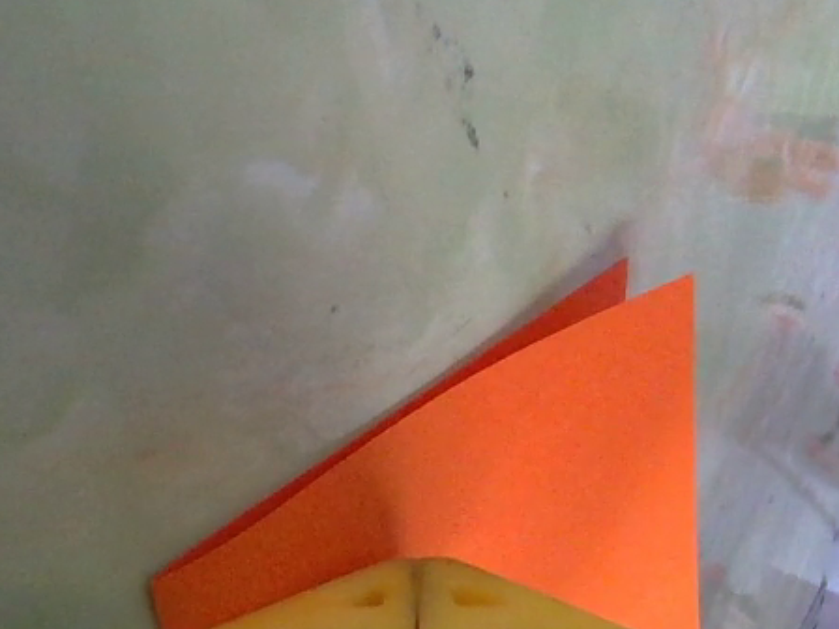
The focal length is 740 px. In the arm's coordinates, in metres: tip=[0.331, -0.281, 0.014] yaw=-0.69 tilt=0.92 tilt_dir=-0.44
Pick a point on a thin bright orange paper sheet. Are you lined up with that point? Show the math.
Thin bright orange paper sheet: pixel (544, 470)
Going straight down, the gripper lands at: (409, 545)
Gap right in the image: about 0.030 m
Gap up in the image: about -0.001 m
Image right, in the arm's axes = (cos(yaw), sin(yaw)) = (cos(-0.69), sin(-0.69)) = (0.771, -0.637)
Image up, in the arm's axes = (-sin(yaw), cos(yaw)) = (0.637, 0.771)
Move = gap right * image right + gap up * image up = 0.030 * (0.771, -0.637) + (-0.001) * (0.637, 0.771) = (0.022, -0.020) m
Goal = tip + move = (0.331, -0.281) + (0.022, -0.020) = (0.353, -0.301) m
Distance to move = sqrt(0.022^2 + (-0.020)^2) = 0.030 m
Lined up (within 0.02 m)? 0.030 >= 0.02, so no
